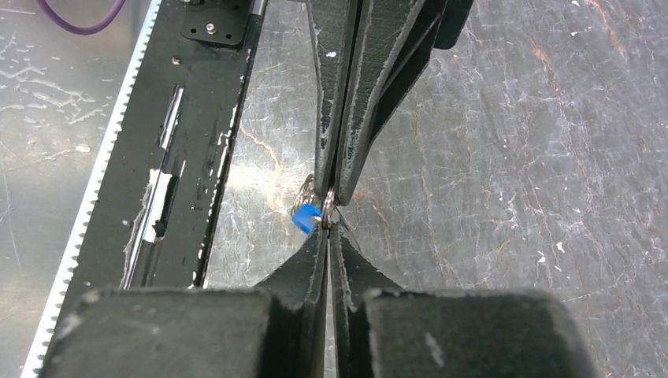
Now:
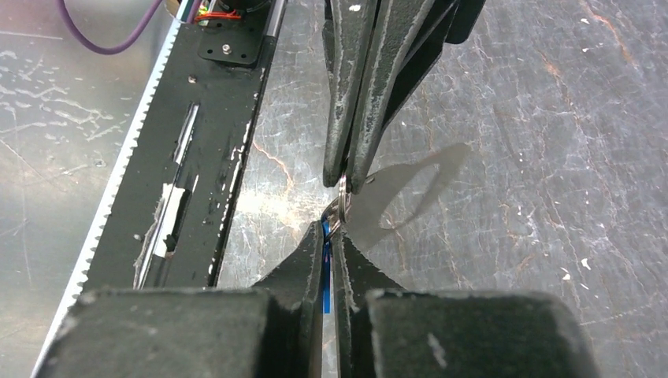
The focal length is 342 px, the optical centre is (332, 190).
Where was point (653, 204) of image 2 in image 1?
[627, 189]
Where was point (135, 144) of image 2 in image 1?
[119, 128]
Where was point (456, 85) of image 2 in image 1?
[444, 69]
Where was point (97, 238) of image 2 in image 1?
[85, 224]
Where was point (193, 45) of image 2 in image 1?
[175, 23]
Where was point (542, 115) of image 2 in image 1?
[527, 101]
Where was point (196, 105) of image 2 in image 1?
[181, 87]
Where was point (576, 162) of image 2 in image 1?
[557, 149]
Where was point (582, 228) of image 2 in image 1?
[559, 213]
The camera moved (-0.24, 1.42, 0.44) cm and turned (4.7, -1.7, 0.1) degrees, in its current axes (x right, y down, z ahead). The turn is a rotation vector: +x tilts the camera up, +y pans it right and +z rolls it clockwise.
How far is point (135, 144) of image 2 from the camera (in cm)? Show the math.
Match in image 1: (119, 128)
Lens distortion: small
With the camera's turn undone = (119, 128) rotated by (-4.7, 1.7, -0.1) degrees = (135, 158)
Disparity in y = 158 - 144 = 14 px
Pixels from centre = 158 - 190 = -32 px
Depth = (focal length * move down - pixels from centre * move ahead) / disparity = (342 * 1.42 - (-32) * 0.44) / 14 = (485.64 - (-14.08)) / 14 = 499.72 / 14 = 35.7 cm
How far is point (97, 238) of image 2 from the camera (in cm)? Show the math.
Match in image 1: (85, 224)
Lens distortion: small
With the camera's turn undone = (85, 224) rotated by (-4.7, 1.7, -0.1) degrees = (97, 252)
Disparity in y = 252 - 238 = 14 px
Pixels from centre = 252 - 190 = 62 px
Depth = (focal length * move down - pixels from centre * move ahead) / disparity = (342 * 1.42 - 62 * 0.44) / 14 = (485.64 - 27.28) / 14 = 458.36 / 14 = 32.7 cm
